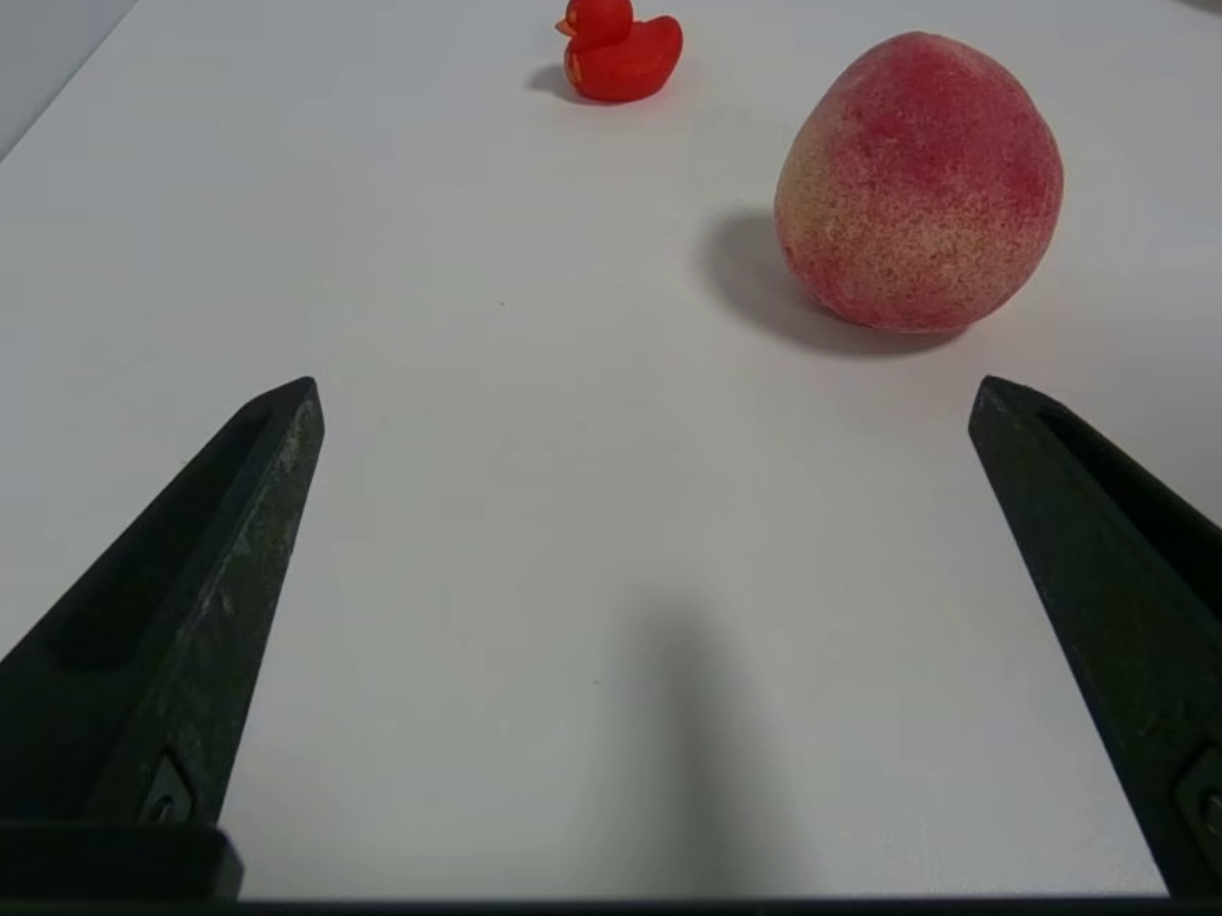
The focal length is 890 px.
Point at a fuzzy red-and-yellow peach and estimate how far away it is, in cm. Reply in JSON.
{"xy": [917, 185], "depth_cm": 22.0}
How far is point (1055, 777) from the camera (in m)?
0.173
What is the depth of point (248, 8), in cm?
48.4
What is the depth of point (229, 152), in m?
0.373
